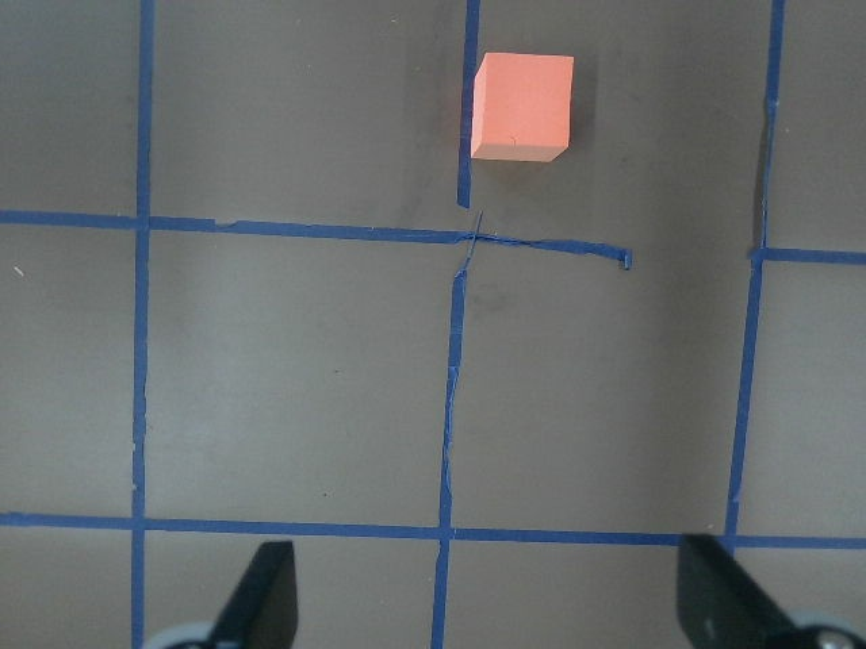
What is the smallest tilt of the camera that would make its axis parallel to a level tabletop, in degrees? around 84°
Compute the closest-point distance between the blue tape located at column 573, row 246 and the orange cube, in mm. around 56 millimetres
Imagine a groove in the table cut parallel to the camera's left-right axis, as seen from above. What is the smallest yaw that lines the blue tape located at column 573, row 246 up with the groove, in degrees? around 11°
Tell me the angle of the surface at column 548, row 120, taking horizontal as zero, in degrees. around 1°
